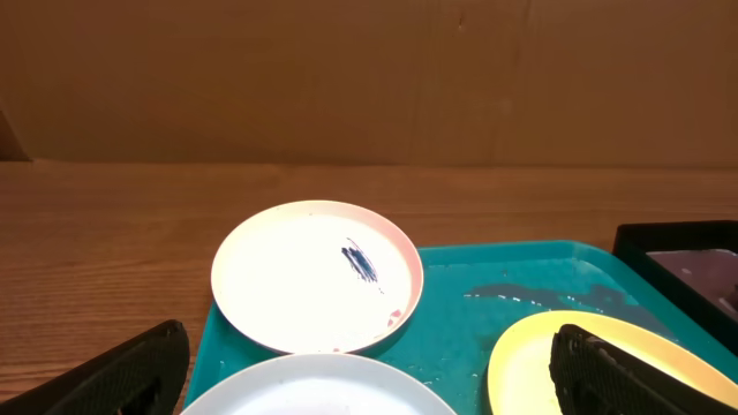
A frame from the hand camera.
- Which is at a greater distance from the camera, the white plate at [317, 277] or pixel [645, 236]?
- Pixel [645, 236].
- camera to pixel [128, 159] distance pls
- 60 cm.
- Next, the distance between pixel [140, 384] and the white plate at [317, 277].
- 28 cm.
- Tell me how much more distant pixel [652, 149] is than pixel [197, 249].
- 28 cm.
- Pixel [396, 392] vs pixel [140, 384], which is nearer the lens?
- Pixel [140, 384].
- Judging from the image, how far is pixel [396, 392] from pixel [652, 149]?
- 69 cm.
- Checking: how far is pixel [334, 259] from my camera right now?
- 36 cm.
